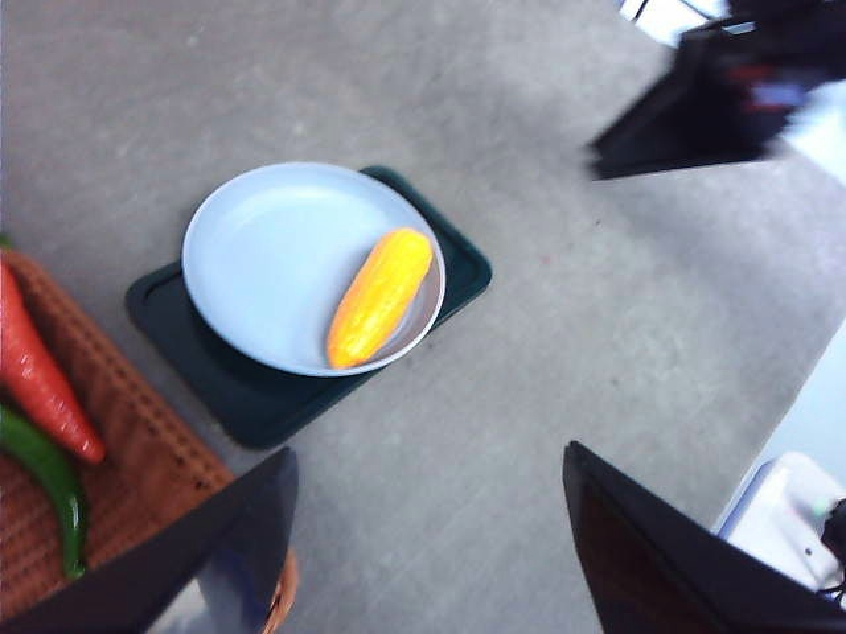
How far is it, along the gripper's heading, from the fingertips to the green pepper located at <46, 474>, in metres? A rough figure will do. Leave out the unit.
0.19
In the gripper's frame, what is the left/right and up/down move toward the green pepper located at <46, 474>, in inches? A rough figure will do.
9 left, then 5 down
